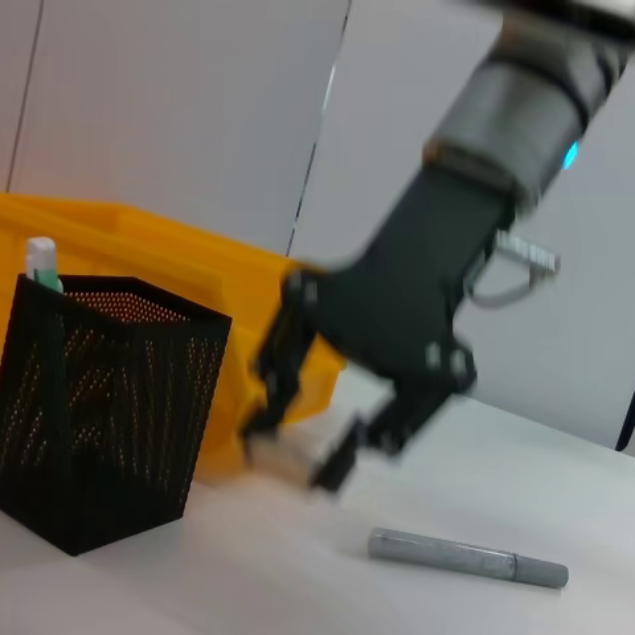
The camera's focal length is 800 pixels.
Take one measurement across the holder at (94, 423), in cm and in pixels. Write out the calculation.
Physical size ≈ 14.3 cm
Opposite edges: (73, 554), (128, 278)
Size in pixels = sqrt((128 - 73)^2 + (554 - 278)^2) = 281 px
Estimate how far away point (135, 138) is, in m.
0.632
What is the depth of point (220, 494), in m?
0.458
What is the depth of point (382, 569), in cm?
42.3
